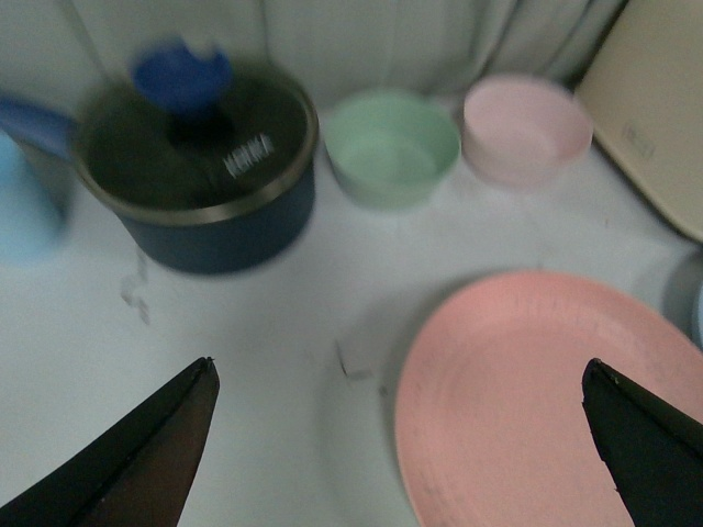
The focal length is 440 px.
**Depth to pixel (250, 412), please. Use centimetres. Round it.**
around 30 centimetres

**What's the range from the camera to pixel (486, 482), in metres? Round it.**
around 0.27 metres

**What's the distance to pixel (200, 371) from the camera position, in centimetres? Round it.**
around 9 centimetres

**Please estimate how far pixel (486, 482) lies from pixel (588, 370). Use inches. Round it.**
around 8 inches

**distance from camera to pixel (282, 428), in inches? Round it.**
around 12 inches

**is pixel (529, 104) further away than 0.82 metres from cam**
nope

